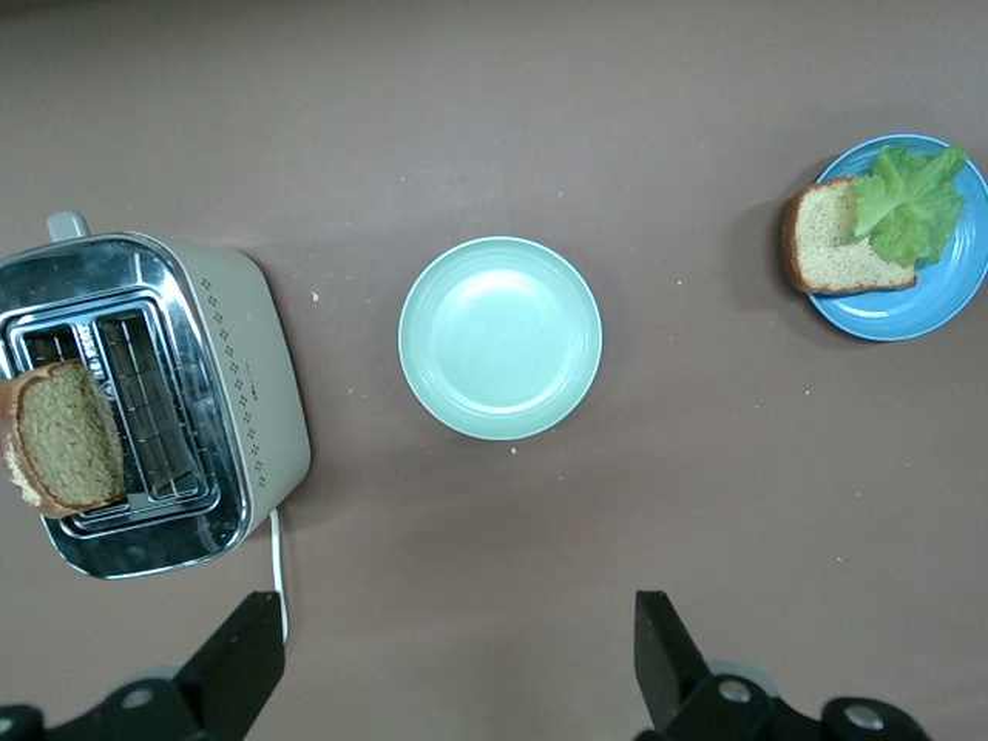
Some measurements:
Suppose the toaster moved straight down the image without any sideways drift. Would it end up in the left half of the frame?
yes

Is the gripper's horizontal pixel coordinate larger or smaller than the toaster's, when x is measured from the right edge of the camera image?
smaller

